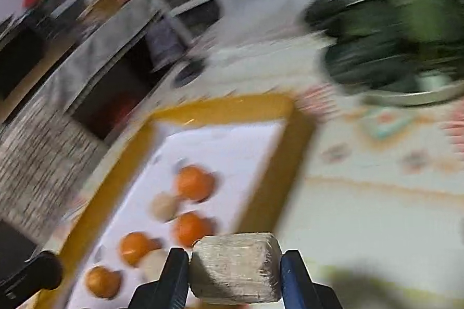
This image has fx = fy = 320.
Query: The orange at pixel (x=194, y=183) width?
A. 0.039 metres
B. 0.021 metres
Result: A. 0.039 metres
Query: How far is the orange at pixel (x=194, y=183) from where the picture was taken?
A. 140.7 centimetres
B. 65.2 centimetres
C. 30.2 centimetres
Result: C. 30.2 centimetres
